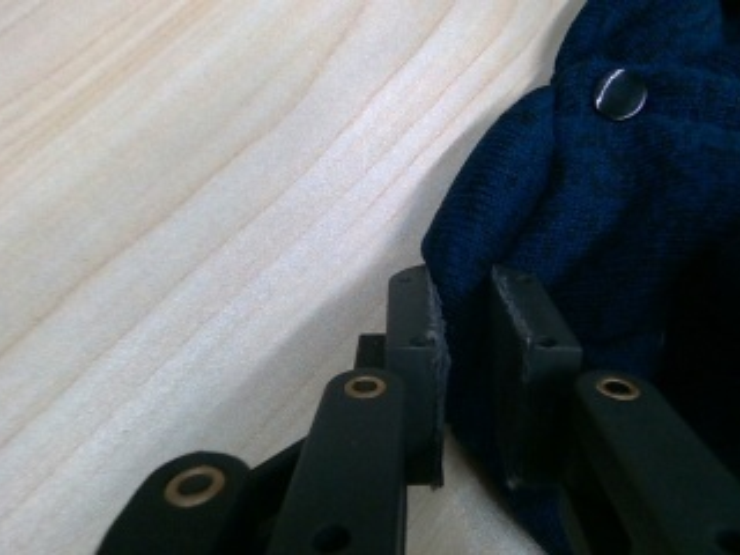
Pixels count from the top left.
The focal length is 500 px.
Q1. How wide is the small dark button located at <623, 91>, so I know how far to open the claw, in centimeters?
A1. 1.1 cm

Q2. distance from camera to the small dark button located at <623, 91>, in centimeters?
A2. 10.7 cm

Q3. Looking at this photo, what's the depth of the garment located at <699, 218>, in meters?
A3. 0.096 m

